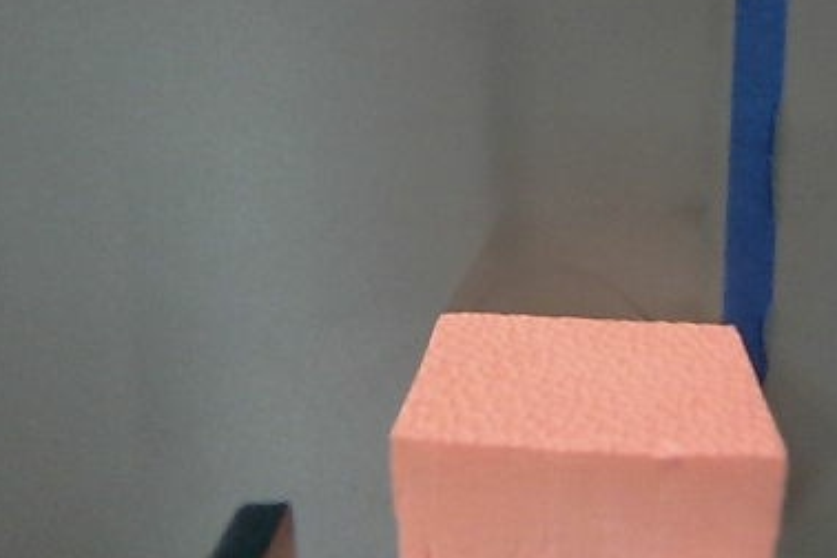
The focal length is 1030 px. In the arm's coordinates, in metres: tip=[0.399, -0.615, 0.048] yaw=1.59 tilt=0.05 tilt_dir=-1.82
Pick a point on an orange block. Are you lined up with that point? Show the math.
Orange block: at (590, 466)
Where the gripper would land: (598, 523)
Error right in the image ≈ -0.001 m
Error up in the image ≈ 0.014 m
Image right, in the arm's axes = (cos(yaw), sin(yaw)) = (cos(1.59), sin(1.59)) = (-0.019, 1.000)
Image up, in the arm's axes = (-sin(yaw), cos(yaw)) = (-1.000, -0.019)
Move = error right × image right + error up × image up = -0.001 × (-0.019, 1.000) + 0.014 × (-1.000, -0.019) = (-0.014, -0.001) m
Goal = tip + move = (0.399, -0.615) + (-0.014, -0.001) = (0.385, -0.616) m
Distance to move = √((-0.014)² + (-0.001)²) = 0.014 m
Lined up (within 0.02 m)? 0.014 < 0.02, so yes
